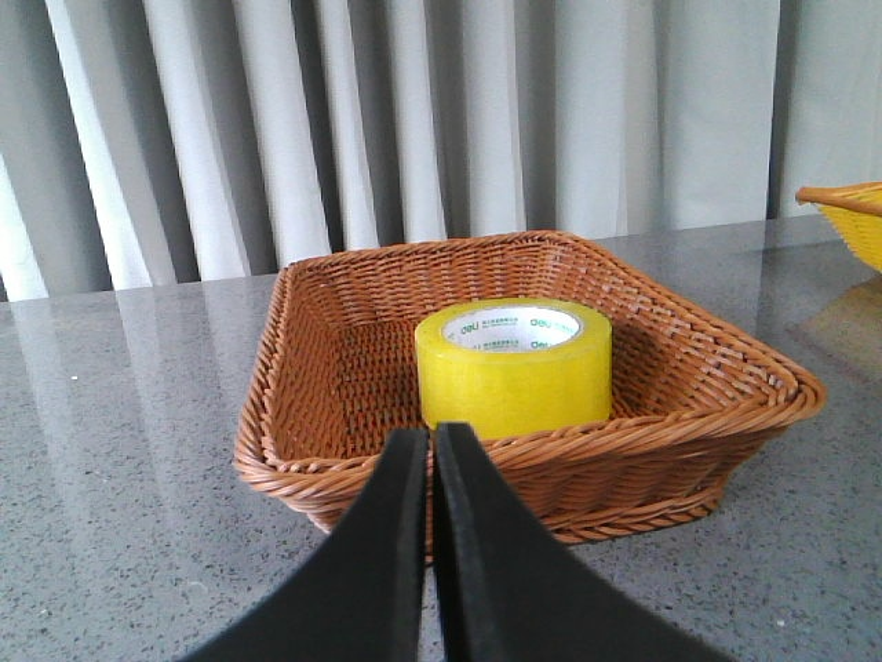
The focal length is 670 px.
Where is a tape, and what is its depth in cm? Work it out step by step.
Pixel: (506, 366)
Endpoints: (419, 374), (611, 359)
Span in the image = √((611 - 419)² + (374 - 359)²) = 193 px
Real span ≈ 10.2 cm
Depth = focal length · real span / span in the image = 670 · 10.2 / 193 = 35.4 cm
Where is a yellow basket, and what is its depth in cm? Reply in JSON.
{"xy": [852, 207], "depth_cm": 55.6}
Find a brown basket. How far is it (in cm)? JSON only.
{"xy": [703, 392], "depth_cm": 33.8}
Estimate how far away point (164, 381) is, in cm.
49.3
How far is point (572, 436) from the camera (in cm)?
24.8
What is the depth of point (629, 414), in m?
0.375
